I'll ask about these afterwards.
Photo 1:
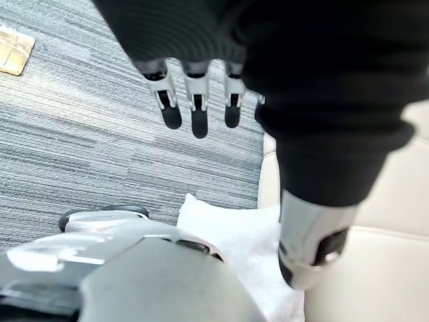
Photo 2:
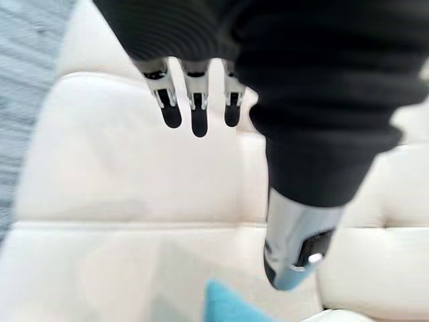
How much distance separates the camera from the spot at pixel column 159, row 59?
0.101 metres
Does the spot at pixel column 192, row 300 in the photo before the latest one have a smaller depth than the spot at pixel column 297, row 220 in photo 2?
No
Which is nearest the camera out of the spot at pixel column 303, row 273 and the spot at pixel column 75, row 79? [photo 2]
The spot at pixel column 303, row 273
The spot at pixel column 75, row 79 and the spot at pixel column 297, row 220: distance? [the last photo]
0.349 metres
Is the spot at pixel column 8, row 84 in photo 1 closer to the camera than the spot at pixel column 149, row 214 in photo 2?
No
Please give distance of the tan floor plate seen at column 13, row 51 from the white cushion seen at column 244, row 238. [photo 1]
0.694 metres
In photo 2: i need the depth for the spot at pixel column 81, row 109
0.267 metres
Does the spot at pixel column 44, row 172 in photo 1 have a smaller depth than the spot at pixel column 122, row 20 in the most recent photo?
No
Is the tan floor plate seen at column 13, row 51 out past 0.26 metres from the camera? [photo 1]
Yes
